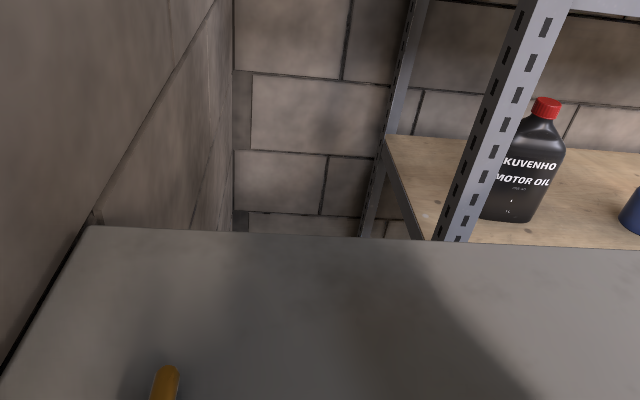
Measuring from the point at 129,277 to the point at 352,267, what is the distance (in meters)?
0.09

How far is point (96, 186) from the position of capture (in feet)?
0.72

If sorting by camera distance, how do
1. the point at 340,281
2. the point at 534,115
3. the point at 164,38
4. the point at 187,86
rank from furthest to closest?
1. the point at 534,115
2. the point at 187,86
3. the point at 164,38
4. the point at 340,281

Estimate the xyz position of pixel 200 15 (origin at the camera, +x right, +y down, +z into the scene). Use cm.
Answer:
(-13.8, -21.3, 49.1)

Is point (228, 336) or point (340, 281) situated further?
point (340, 281)

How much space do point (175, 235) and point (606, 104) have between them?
1.15m

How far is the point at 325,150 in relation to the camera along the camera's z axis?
1.05 meters

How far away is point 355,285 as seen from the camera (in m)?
0.18

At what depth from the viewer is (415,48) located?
905 millimetres

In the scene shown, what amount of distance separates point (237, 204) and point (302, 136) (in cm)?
26.4

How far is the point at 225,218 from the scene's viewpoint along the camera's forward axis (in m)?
0.95

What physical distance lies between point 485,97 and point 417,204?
299 millimetres

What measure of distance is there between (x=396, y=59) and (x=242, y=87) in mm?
343

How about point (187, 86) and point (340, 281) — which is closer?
point (340, 281)

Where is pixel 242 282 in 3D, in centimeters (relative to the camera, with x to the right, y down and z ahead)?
(-3.2, 3.4, 17.8)

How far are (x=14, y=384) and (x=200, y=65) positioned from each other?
1.437ft

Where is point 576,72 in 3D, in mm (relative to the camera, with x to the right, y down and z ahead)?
(584, -291, 969)

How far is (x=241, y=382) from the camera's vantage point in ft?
0.47

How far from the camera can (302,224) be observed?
1183mm

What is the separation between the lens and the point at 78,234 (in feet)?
0.68

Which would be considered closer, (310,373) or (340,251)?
(310,373)

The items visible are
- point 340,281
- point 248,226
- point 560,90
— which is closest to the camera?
point 340,281

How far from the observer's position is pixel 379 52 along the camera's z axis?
911 mm
